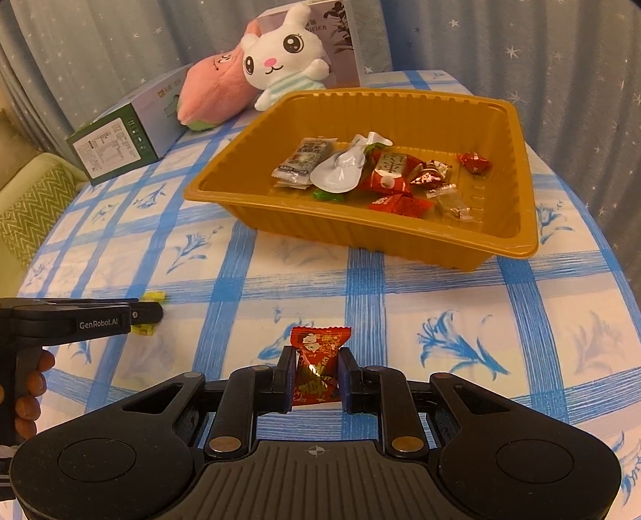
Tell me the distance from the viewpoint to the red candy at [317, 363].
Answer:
13.3 centimeters
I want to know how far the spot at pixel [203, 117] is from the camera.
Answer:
46.9 centimeters
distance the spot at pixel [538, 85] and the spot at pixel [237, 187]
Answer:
63.9 centimeters
